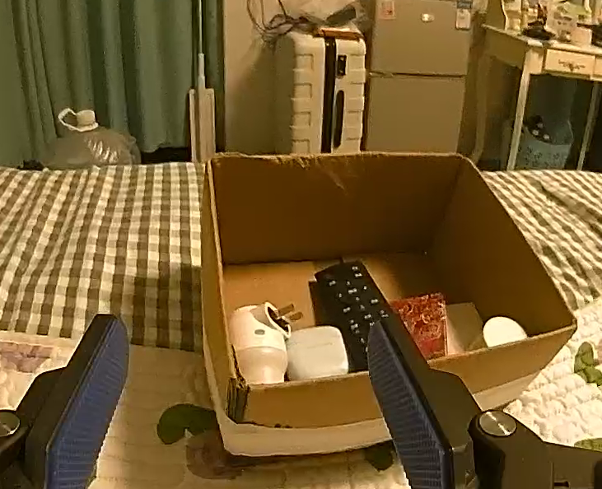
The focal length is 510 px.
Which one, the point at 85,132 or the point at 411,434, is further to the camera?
the point at 85,132

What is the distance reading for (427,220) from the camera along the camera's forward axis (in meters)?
0.435

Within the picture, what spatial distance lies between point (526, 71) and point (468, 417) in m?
1.956

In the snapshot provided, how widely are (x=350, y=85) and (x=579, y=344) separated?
1.475 m

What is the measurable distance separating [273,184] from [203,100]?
73.79 inches

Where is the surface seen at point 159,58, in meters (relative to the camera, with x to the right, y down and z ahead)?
(-0.601, -0.797, 2.015)

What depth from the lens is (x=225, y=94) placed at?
2.105 m

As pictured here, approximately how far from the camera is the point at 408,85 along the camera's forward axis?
5.803ft

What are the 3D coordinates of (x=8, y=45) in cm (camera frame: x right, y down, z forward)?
(-120.5, -81.2, 173.6)

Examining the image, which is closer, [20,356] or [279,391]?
[279,391]

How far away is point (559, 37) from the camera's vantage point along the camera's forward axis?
5.699 ft

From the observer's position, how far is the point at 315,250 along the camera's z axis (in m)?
0.426

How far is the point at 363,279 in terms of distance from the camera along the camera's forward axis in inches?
16.18

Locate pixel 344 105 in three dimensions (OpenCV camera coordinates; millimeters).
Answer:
(159, -486, 1747)

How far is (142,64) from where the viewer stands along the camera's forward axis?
1.976 metres

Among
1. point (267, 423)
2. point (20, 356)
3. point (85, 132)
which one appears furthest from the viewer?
point (85, 132)

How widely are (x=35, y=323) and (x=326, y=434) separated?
0.748 ft

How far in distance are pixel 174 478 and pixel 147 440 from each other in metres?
0.032

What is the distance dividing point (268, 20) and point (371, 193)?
178.6 centimetres

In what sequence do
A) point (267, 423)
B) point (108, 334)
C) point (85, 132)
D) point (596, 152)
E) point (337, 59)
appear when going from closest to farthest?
1. point (108, 334)
2. point (267, 423)
3. point (85, 132)
4. point (337, 59)
5. point (596, 152)

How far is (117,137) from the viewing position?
1577 mm

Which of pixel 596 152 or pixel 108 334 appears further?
pixel 596 152

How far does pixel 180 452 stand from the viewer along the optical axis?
0.943 feet
